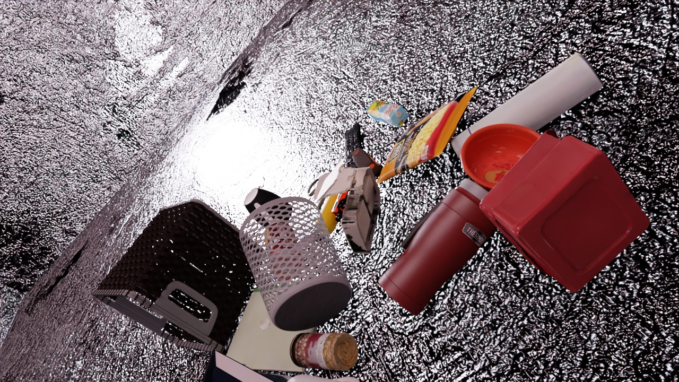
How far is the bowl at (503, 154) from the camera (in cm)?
71.9
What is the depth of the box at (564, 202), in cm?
55.6
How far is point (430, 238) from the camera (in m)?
0.677
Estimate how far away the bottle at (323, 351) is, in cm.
77.4
